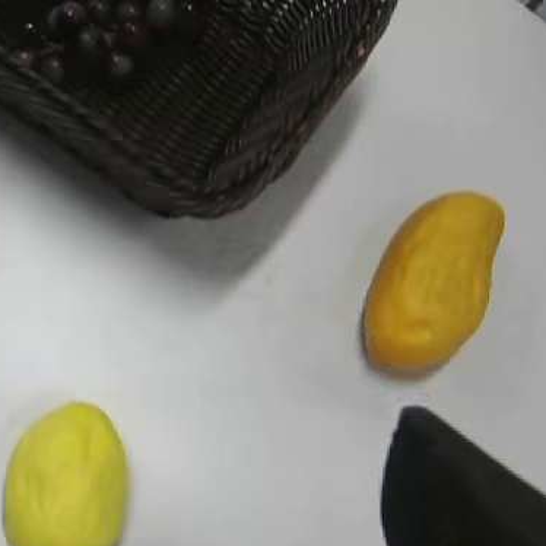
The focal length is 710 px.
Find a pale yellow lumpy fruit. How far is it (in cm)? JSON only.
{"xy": [67, 470], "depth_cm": 33.3}
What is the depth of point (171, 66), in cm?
43.9
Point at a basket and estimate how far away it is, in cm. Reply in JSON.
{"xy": [208, 127], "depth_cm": 43.5}
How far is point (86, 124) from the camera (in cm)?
33.6
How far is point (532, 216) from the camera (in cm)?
45.1
